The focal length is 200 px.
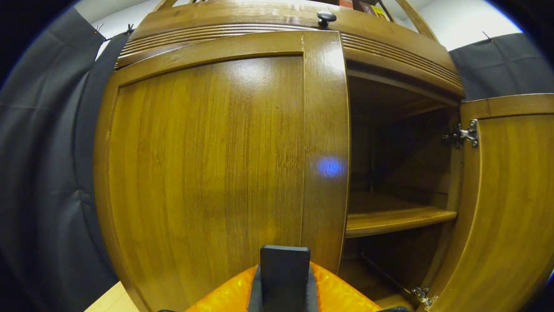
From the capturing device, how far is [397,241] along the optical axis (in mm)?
422

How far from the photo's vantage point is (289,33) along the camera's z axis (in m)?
0.155

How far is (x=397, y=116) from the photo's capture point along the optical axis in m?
0.429

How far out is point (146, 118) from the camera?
17.8 centimetres

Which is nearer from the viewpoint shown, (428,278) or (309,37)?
(309,37)

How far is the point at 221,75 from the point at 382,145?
0.546 m

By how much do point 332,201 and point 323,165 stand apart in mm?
32

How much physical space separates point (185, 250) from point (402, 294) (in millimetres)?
530

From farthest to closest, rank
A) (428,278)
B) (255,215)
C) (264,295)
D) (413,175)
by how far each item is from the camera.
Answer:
(413,175) > (428,278) > (255,215) > (264,295)

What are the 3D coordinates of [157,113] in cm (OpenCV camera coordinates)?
(-12.2, -5.3, 17.6)

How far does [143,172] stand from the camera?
174 millimetres

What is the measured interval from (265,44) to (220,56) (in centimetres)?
4.3

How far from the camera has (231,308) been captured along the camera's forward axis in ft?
0.234

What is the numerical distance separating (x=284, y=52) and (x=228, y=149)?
108mm

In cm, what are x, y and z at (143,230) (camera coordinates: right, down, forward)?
(-14.9, 8.8, 17.0)

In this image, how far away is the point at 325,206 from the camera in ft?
0.480

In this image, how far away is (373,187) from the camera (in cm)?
58.8

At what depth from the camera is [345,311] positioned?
64 millimetres

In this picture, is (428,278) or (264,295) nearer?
(264,295)

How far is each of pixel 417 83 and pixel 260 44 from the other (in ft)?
0.794

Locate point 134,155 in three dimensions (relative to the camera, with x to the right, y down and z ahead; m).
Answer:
(-0.153, -0.005, 0.177)

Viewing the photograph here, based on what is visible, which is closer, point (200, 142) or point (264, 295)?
point (264, 295)

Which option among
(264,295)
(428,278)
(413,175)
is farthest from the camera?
(413,175)
